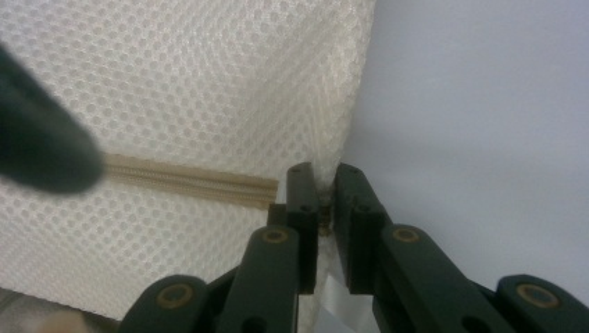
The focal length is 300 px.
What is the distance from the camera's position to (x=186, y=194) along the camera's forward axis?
0.12m

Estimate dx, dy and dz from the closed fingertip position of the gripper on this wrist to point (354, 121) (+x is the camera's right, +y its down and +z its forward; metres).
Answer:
(0.016, -0.025, 0.010)

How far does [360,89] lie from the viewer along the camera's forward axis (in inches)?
4.67

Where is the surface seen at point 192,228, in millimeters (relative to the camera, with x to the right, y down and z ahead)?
(-42, 26, 124)

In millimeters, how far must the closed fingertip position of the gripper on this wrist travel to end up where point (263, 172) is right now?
21

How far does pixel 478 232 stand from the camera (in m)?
0.13

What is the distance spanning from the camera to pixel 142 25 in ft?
0.41

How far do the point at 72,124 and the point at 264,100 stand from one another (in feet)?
0.29

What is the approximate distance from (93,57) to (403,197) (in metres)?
0.15

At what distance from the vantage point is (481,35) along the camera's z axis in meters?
0.11

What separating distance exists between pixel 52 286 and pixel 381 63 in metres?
0.19

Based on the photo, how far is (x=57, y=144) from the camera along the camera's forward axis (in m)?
0.13

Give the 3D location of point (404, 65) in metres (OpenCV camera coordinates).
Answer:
(0.042, -0.038, 0.114)

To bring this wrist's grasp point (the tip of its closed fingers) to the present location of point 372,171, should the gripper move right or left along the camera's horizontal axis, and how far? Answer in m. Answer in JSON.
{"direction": "right", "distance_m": 0.024}

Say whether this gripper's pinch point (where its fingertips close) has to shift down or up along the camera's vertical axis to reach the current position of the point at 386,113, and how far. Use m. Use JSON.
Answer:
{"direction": "up", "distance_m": 0.028}

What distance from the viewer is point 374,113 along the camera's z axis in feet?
0.39

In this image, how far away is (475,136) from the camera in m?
0.12

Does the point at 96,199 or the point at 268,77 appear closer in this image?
the point at 268,77

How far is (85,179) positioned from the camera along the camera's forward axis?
0.437ft

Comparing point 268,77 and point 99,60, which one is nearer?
point 268,77

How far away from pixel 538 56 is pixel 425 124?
43mm

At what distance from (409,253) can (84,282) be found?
0.16 m

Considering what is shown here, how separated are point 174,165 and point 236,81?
0.04 metres

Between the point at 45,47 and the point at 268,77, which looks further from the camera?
the point at 45,47

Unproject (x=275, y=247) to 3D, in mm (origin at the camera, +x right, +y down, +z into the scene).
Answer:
(-4, 17, 64)
